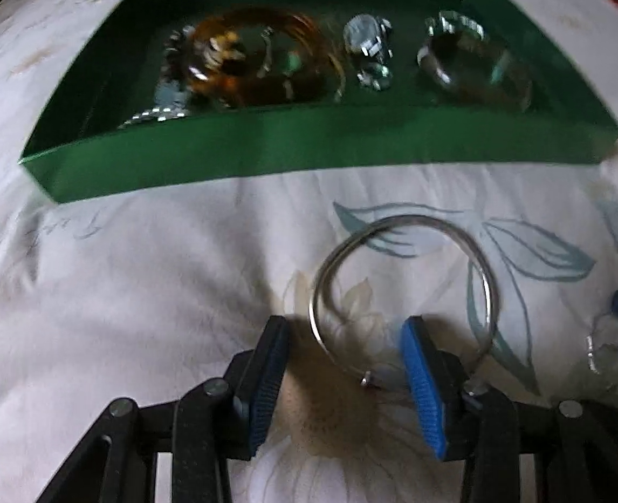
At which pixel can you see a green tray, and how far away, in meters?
(309, 149), 0.114 meters

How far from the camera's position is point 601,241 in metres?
0.113

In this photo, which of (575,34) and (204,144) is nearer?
(204,144)

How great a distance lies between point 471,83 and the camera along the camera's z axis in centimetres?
15.3

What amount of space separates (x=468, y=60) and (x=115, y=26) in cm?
23.5

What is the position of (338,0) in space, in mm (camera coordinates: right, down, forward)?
(16, -186, 195)

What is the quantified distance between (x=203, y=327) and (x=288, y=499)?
0.201 feet

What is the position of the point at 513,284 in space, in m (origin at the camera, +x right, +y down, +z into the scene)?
(0.076, 0.013, 0.108)

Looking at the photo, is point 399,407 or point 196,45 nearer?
point 399,407

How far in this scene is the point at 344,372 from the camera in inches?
3.82

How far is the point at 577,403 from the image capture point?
0.056m

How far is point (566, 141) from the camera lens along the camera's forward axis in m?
0.111

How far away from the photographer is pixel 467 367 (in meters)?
0.097

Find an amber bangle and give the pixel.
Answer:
[255, 52]

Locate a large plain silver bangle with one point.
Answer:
(481, 273)

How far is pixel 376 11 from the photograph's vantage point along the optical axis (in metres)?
0.189

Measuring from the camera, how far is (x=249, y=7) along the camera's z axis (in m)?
0.146

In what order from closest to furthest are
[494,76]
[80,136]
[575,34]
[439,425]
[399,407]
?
[439,425] → [399,407] → [80,136] → [494,76] → [575,34]

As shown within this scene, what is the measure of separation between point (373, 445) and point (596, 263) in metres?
0.124

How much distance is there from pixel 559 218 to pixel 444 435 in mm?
115
